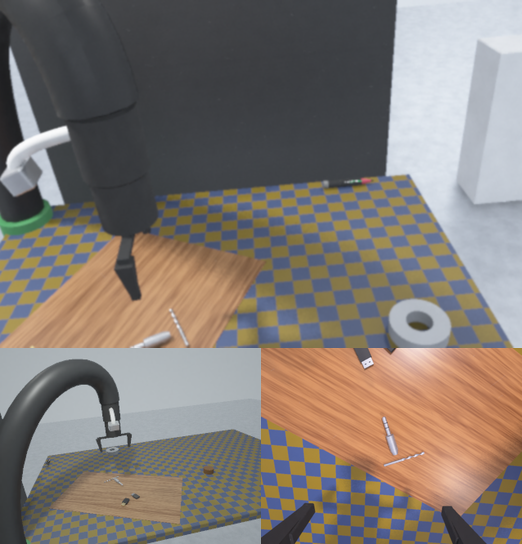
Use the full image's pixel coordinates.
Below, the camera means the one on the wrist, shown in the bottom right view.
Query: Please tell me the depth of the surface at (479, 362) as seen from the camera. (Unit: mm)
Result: 218 mm
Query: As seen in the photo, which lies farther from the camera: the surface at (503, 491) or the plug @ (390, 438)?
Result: the surface at (503, 491)
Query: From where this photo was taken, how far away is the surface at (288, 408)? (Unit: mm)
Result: 242 mm
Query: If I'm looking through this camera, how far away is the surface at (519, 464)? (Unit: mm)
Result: 268 mm
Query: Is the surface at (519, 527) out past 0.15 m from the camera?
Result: yes
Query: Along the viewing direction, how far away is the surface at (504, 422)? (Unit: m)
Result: 0.245 m
